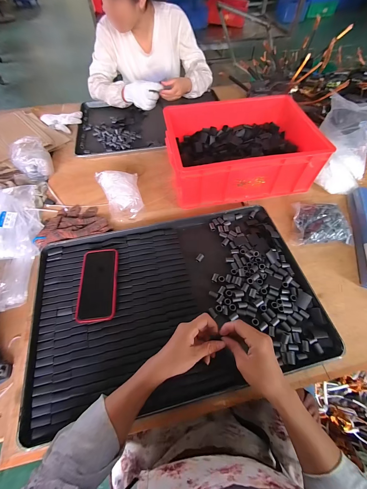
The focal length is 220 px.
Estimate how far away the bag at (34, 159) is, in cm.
68.2
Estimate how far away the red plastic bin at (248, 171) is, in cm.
65.9
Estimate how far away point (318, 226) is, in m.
0.545
